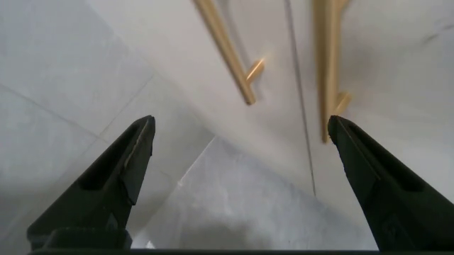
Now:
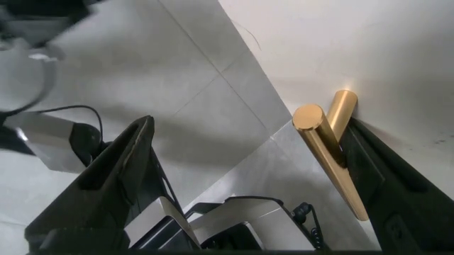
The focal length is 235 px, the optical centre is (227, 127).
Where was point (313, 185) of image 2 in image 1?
[229, 227]
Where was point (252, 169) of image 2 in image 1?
[164, 225]
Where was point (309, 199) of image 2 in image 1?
[228, 244]
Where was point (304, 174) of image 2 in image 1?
[219, 218]
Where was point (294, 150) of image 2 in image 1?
[204, 193]
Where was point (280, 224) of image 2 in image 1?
out of view
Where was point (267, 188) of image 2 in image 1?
[183, 243]
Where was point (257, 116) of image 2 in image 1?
[157, 169]
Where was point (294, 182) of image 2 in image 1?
[210, 229]
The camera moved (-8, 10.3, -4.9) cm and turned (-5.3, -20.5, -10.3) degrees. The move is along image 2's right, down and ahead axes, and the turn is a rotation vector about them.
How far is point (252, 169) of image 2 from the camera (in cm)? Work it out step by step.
Same point in image 1: (164, 225)
Lens distortion: small
Without the rotation = (164, 225) rotated by (5.3, 20.5, 10.3) degrees = (236, 192)
Shift in y = 192 - 169 = 23 px
Pixels from centre = 192 - 127 = 65 px
Depth = (focal length · move down - pixels from centre · move ahead) / shift = (235 · 10.3 - 65 · (-4.9)) / 23 = (2420.5 - (-318.5)) / 23 = 2739 / 23 = 119.1 cm
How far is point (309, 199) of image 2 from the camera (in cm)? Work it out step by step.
Same point in image 1: (228, 244)
Lens distortion: small
Without the rotation = (228, 244) rotated by (5.3, 20.5, 10.3) degrees = (294, 229)
Shift in y = 229 - 199 = 30 px
Pixels from centre = 229 - 127 = 102 px
Depth = (focal length · move down - pixels from centre · move ahead) / shift = (235 · 10.3 - 102 · (-4.9)) / 30 = (2420.5 - (-499.8)) / 30 = 2920.3 / 30 = 97.3 cm
